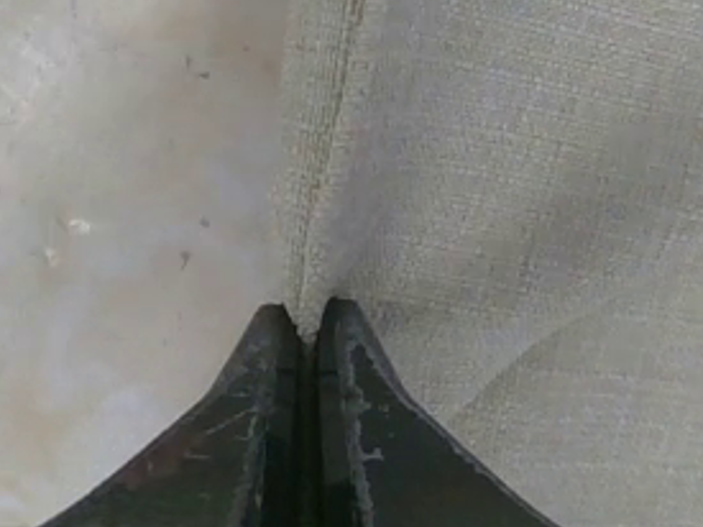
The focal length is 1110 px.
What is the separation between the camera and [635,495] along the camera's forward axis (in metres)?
0.187

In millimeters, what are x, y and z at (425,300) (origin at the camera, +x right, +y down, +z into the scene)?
(11, 5, 170)

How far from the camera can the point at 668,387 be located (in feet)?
0.595

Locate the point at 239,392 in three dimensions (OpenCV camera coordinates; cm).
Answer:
(-1.1, 1.2, 10.9)

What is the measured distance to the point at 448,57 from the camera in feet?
0.521

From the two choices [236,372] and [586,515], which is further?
[586,515]

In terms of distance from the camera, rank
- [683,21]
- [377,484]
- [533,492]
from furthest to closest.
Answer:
[533,492], [683,21], [377,484]

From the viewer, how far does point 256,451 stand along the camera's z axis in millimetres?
94

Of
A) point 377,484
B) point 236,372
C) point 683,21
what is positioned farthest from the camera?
point 683,21

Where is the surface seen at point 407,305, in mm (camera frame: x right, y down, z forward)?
(9, 6, 170)

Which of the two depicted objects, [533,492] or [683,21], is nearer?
[683,21]

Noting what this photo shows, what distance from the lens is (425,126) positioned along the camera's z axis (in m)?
0.161

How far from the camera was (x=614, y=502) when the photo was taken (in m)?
0.187

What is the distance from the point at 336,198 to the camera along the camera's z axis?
0.539 feet

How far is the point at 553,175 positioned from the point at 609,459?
0.167 ft

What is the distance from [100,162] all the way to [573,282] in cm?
7.5

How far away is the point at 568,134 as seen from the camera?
163mm

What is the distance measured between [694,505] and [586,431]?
2.4cm

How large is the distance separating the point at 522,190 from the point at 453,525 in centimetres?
9.2

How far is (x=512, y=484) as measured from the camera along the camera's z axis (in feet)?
0.606

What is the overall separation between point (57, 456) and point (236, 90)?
0.066 meters

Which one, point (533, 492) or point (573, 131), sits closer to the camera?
point (573, 131)

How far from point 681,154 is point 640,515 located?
0.062 metres
